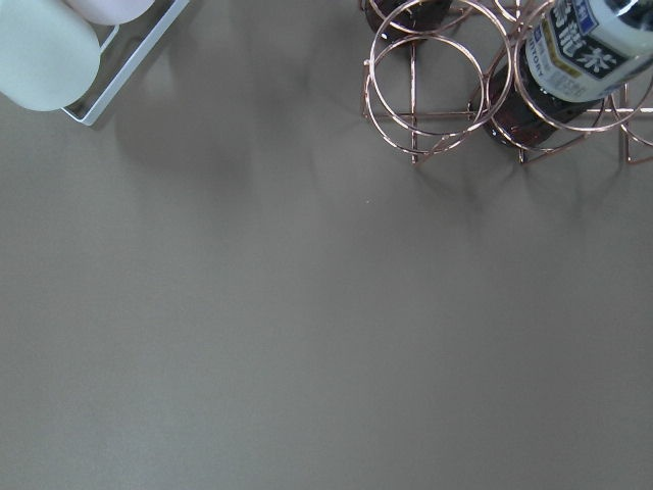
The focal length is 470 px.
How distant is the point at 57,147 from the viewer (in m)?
0.416

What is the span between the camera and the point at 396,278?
1.322ft

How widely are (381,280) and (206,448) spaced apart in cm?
21.0

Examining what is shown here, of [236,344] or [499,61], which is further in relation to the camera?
[236,344]

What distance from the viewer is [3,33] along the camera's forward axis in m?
0.269

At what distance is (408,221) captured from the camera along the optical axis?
1.319 feet

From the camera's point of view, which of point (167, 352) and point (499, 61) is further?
point (167, 352)

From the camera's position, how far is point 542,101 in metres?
0.299

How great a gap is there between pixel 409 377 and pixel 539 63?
257 millimetres

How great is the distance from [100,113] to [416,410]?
0.374 m

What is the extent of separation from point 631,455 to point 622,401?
0.151ft

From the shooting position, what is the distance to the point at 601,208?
39.3cm

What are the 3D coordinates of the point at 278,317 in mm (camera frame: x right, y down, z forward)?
(-42, 60, 408)

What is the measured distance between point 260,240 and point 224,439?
0.175 m

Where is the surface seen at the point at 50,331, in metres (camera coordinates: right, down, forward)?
(-0.244, 0.074, 0.418)

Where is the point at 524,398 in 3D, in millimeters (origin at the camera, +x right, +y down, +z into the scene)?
(166, 127, 398)

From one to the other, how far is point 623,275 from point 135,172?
423mm

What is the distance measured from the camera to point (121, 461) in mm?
415

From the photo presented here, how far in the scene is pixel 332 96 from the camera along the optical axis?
0.403 m

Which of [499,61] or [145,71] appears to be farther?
[145,71]

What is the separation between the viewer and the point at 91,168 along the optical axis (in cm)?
41.5
